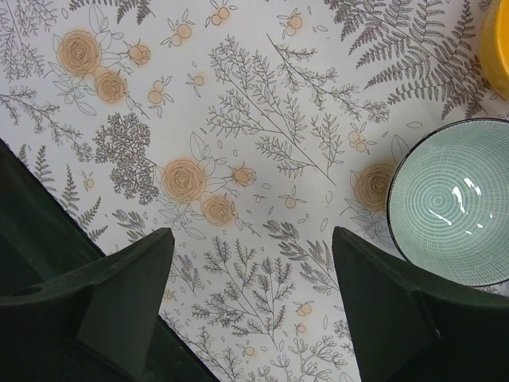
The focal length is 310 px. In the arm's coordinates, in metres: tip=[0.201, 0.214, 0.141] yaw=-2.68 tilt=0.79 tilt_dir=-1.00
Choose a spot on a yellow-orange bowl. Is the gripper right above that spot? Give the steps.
Yellow-orange bowl: pixel (494, 55)
Spot straight below the gripper: (269, 203)
Gap right in the image ~ 0.145 m
Gap up in the image ~ 0.102 m
Image right, in the arm's axes = (cos(yaw), sin(yaw)) = (cos(-2.68), sin(-2.68)) = (-0.895, -0.445)
Image up, in the arm's axes = (-sin(yaw), cos(yaw)) = (0.445, -0.895)
Move = gap right * image right + gap up * image up = 0.145 * (-0.895, -0.445) + 0.102 * (0.445, -0.895) = (-0.084, -0.156) m
New position = tip + move = (0.201, 0.214) + (-0.084, -0.156) = (0.117, 0.058) m
Length of the move = sqrt((-0.084)**2 + (-0.156)**2) = 0.177 m
Lined up (within 0.02 m)? 0.177 >= 0.02, so no
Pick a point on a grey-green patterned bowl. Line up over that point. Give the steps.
Grey-green patterned bowl: pixel (448, 200)
Spot straight below the gripper: (269, 203)
Gap right in the image ~ 0.143 m
Gap up in the image ~ 0.005 m
Image right, in the arm's axes = (cos(yaw), sin(yaw)) = (cos(-2.68), sin(-2.68)) = (-0.895, -0.445)
Image up, in the arm's axes = (-sin(yaw), cos(yaw)) = (0.445, -0.895)
Move = gap right * image right + gap up * image up = 0.143 * (-0.895, -0.445) + 0.005 * (0.445, -0.895) = (-0.126, -0.068) m
New position = tip + move = (0.201, 0.214) + (-0.126, -0.068) = (0.075, 0.146) m
Length of the move = sqrt((-0.126)**2 + (-0.068)**2) = 0.143 m
Already lined up (within 0.02 m)? 0.143 >= 0.02, so no
